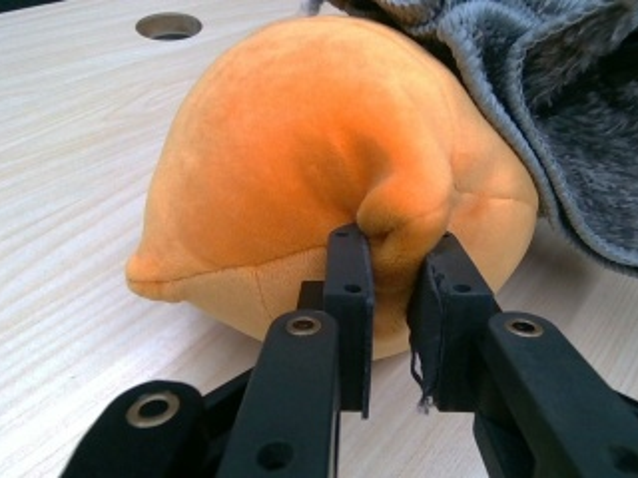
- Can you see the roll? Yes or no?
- No.
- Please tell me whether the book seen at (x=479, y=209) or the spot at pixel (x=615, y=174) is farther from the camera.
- I'd need a view that shows the book, and this one doesn't.
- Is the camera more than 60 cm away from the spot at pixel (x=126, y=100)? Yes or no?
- No.
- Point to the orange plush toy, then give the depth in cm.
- (x=308, y=150), 9 cm
